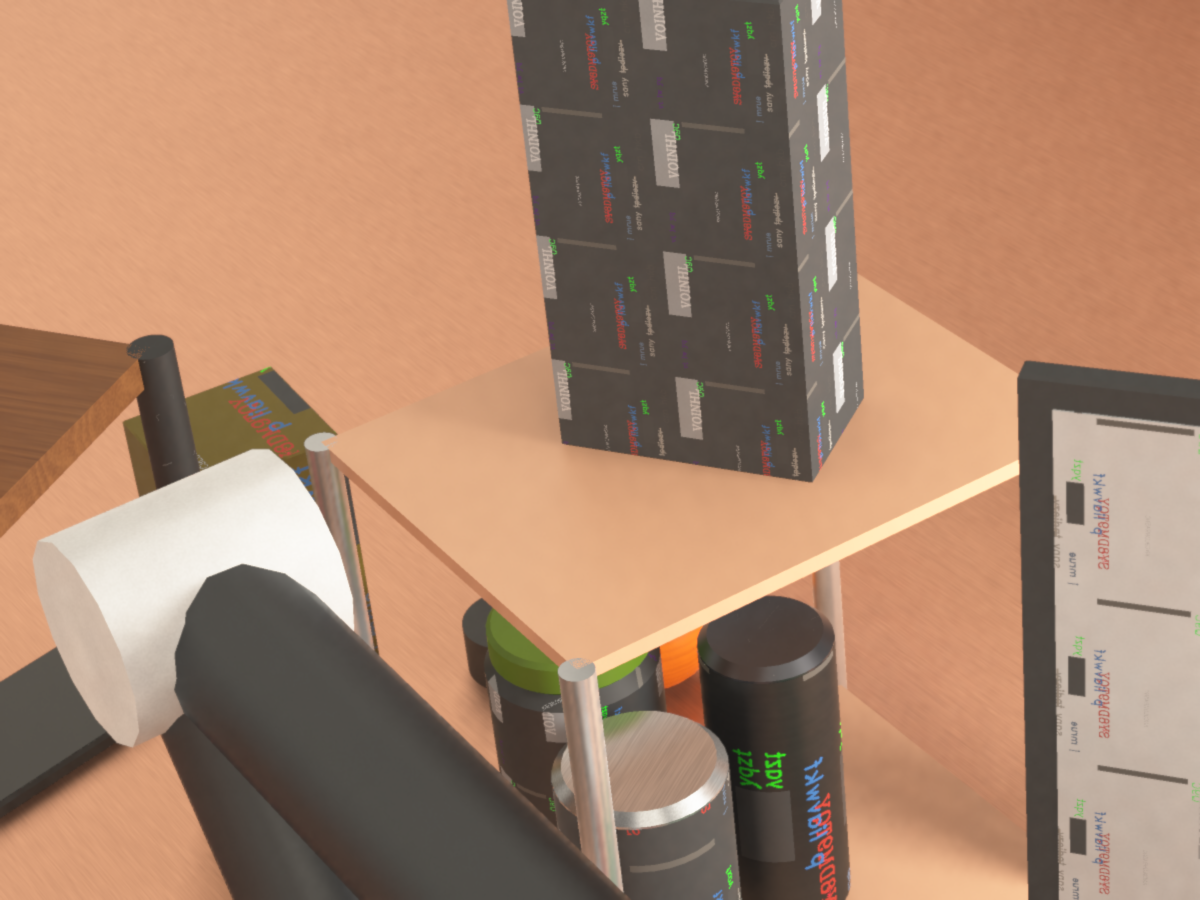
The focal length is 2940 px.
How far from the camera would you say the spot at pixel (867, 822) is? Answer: 1.23 metres
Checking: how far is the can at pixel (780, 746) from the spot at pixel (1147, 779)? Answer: 0.35 metres
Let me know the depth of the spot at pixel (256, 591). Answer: 0.82 metres
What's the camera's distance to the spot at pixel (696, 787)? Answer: 1.07 metres
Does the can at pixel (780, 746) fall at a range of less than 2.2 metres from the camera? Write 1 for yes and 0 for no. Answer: 1
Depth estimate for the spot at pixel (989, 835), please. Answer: 1.22 metres
